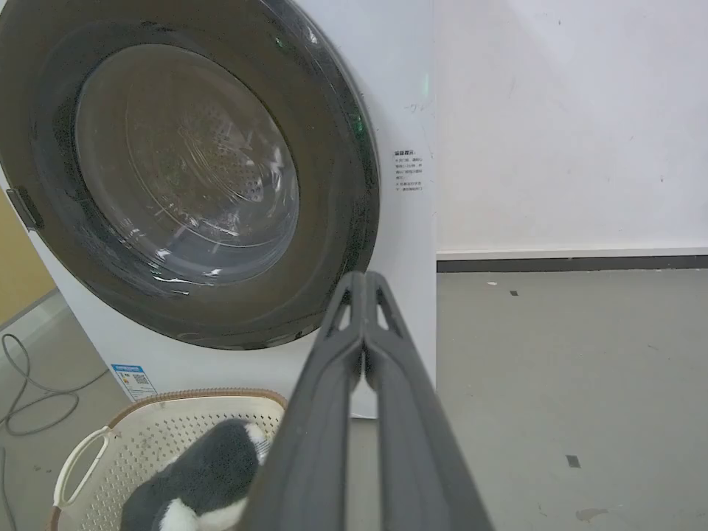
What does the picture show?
A grey gripper points at a white front-loading washing machine, with a basket holding a fluffy dark grey and white item on the floor below.
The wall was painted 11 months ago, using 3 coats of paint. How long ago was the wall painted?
11 months ago
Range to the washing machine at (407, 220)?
Approximately 16.8 inches
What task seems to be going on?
The gripper seems to be getting ready to do laundry.
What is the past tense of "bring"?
Brought
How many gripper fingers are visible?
Two fingers
